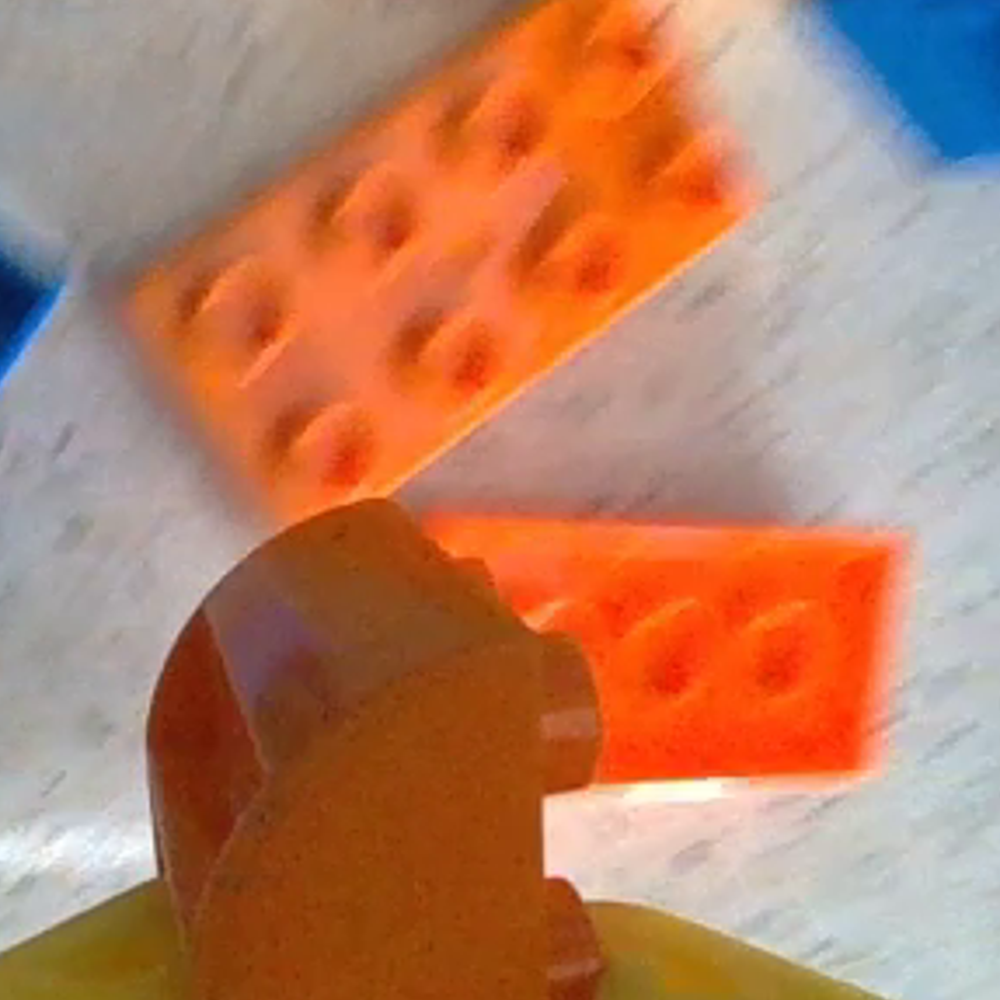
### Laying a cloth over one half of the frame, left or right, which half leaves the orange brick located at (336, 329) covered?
left

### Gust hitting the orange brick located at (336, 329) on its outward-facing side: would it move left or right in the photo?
right

